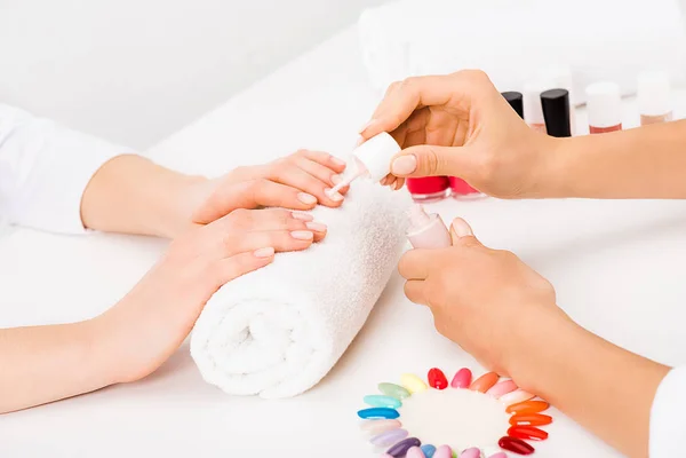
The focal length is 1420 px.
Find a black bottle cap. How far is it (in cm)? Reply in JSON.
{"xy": [556, 112], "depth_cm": 120.0}
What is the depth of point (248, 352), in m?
0.955
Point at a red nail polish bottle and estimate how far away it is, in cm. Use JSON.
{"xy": [429, 188], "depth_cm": 121.3}
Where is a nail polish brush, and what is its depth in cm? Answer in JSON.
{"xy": [369, 160], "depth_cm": 99.1}
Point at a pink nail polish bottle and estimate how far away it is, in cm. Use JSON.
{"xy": [427, 229], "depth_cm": 100.9}
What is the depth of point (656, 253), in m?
1.055
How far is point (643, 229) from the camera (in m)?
1.095
